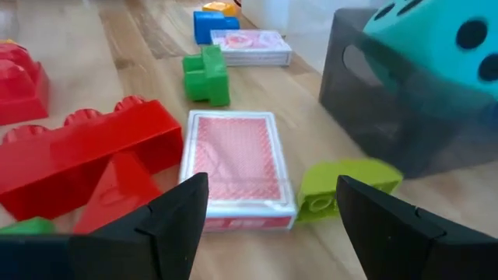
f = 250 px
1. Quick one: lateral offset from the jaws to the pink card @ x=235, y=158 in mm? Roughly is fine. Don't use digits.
left by twenty millimetres
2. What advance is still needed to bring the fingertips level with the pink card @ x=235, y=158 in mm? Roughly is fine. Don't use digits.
fifty-four millimetres
